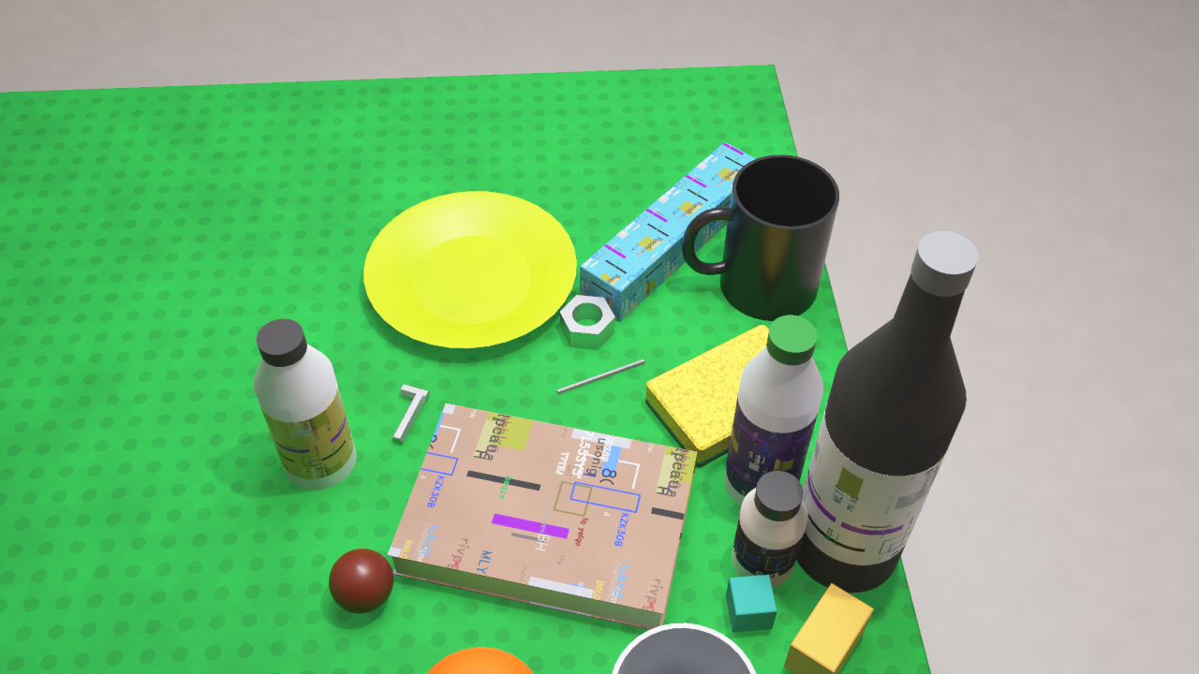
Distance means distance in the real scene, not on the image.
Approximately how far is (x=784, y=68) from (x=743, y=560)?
1733 mm

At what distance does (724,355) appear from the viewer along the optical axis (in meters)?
0.891

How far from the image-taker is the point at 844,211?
209.2cm

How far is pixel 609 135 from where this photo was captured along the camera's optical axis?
1.089 m

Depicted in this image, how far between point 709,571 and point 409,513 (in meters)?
0.212

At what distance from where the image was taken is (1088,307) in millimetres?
1952

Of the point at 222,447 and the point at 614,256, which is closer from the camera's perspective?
the point at 222,447

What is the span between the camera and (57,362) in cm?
91.4

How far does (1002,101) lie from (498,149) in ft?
5.028

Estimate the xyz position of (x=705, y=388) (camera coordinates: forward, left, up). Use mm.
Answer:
(871, -80, -38)

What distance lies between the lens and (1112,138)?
2.222 metres

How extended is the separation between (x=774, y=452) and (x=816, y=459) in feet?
0.155

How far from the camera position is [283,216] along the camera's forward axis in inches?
40.07

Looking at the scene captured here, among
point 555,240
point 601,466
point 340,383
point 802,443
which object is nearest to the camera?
point 802,443

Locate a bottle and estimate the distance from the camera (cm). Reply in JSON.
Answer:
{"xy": [770, 528], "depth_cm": 74.4}

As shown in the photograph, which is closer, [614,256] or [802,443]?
[802,443]

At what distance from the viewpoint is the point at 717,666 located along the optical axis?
720mm

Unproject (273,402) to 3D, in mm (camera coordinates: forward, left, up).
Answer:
(764, 215, -43)
